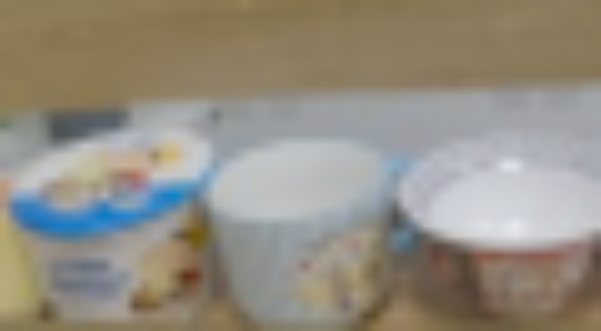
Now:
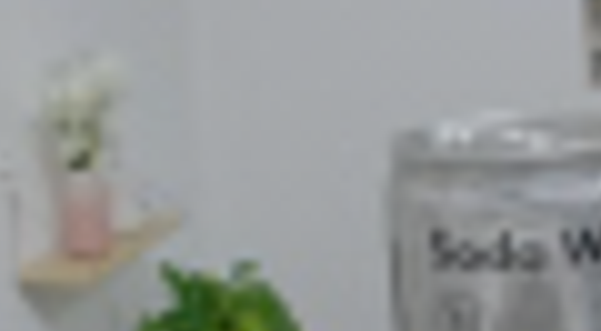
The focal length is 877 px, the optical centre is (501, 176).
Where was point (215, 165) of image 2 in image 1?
out of view
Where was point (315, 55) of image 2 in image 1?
out of view
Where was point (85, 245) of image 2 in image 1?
out of view
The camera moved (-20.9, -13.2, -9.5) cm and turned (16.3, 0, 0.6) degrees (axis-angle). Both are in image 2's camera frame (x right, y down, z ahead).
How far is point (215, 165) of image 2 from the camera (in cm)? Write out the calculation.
In image 1: out of view, so can't triangulate
Depth ≈ 202.6 cm
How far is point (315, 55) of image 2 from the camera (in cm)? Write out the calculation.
In image 1: out of view, so can't triangulate
Depth ≈ 197.1 cm
